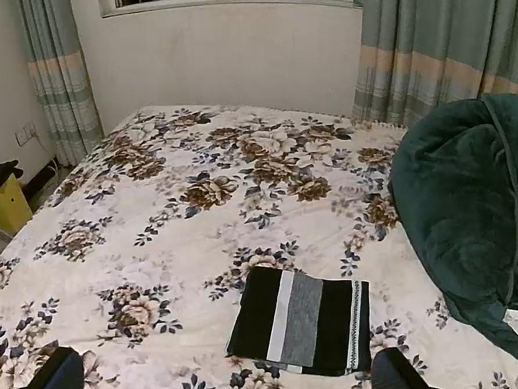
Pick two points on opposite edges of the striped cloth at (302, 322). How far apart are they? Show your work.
True size ≈ 27.7 cm
Opposite edges: (238, 313), (369, 333)
Size in pixels = √((369 − 238)² + (333 − 313)²) = 133 px
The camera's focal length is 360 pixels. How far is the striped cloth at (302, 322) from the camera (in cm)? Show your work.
Depth = focal length × true size ÷ size in pixels = 360 × 27.7 ÷ 133 = 75.0 cm
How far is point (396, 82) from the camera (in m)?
1.348
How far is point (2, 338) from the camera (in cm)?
76.4
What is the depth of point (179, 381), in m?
0.683
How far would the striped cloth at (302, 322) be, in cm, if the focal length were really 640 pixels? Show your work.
Depth = focal length × true size ÷ size in pixels = 640 × 27.7 ÷ 133 = 133.3 cm
